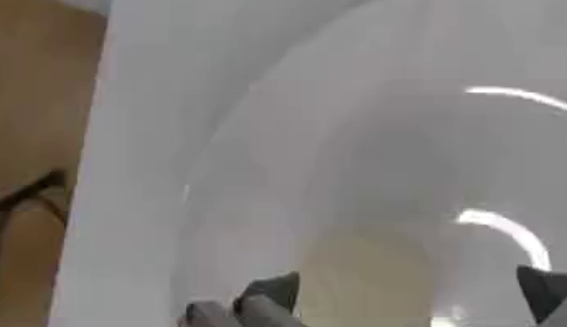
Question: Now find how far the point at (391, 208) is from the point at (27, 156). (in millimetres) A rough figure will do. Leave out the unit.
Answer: 1088

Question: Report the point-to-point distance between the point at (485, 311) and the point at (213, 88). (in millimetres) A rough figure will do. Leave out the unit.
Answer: 184

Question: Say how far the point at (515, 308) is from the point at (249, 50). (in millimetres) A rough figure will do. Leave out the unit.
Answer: 192

